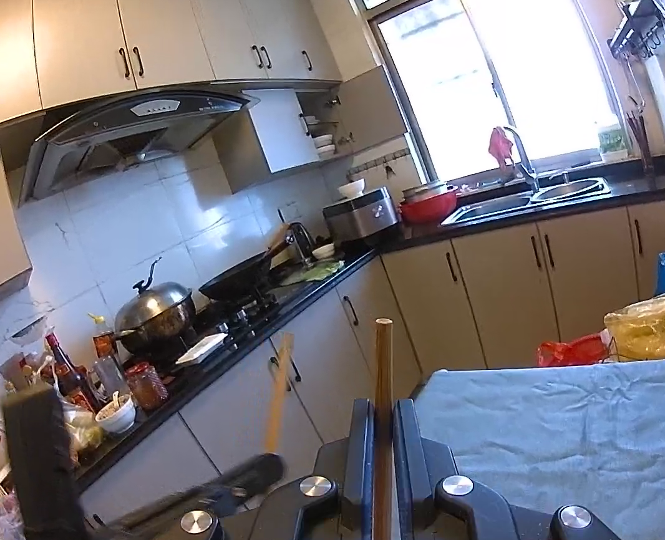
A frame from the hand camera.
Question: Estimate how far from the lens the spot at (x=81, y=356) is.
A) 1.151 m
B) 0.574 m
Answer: A

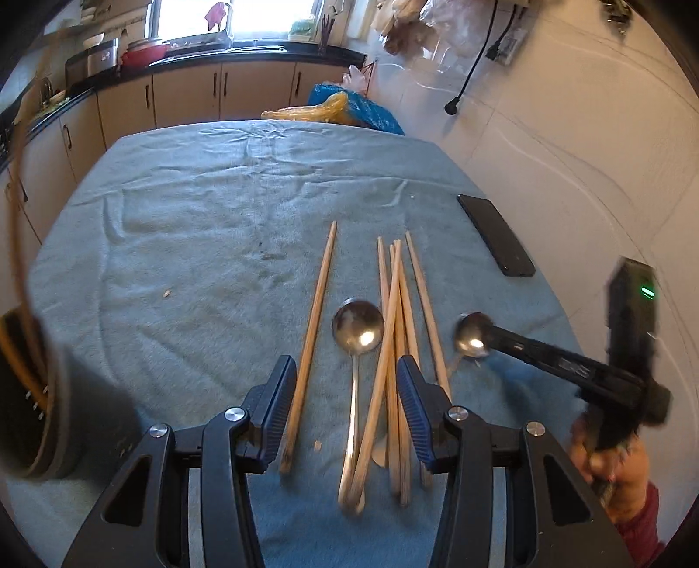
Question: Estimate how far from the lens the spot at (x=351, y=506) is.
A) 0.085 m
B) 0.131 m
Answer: B

